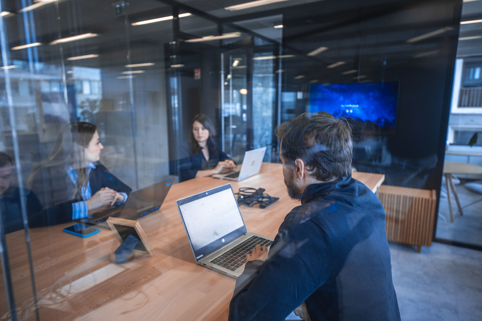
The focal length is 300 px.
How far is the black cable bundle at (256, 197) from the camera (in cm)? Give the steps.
Edge pixels: (235, 193), (277, 200)
True size across the view ~ 28.6 cm
Size in the image = sqrt((277 - 235)**2 + (200 - 193)**2) = 43 px
Distance = focal length * true size / size in the image = 300 * 28.6 / 43 = 199.5 cm
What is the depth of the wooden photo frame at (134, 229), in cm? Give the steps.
Edge pixels: (107, 218), (152, 255)
True size across the view ~ 24.3 cm
Size in the image = sqrt((152 - 107)**2 + (255 - 218)**2) = 58 px
Distance = focal length * true size / size in the image = 300 * 24.3 / 58 = 125.7 cm
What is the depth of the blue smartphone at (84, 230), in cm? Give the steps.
Edge pixels: (63, 230), (100, 230)
True size across the view ~ 18.2 cm
Size in the image = 100 - 63 = 37 px
Distance = focal length * true size / size in the image = 300 * 18.2 / 37 = 147.6 cm
